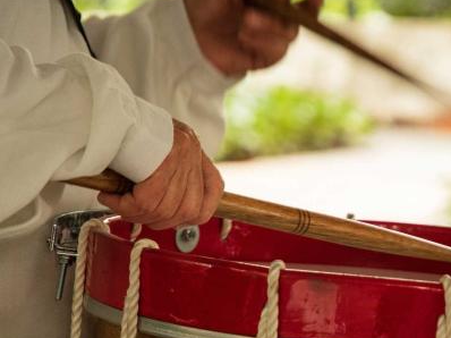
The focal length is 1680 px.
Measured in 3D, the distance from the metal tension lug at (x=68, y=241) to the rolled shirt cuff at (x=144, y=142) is 0.20 m.
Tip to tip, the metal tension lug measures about 0.09 m.
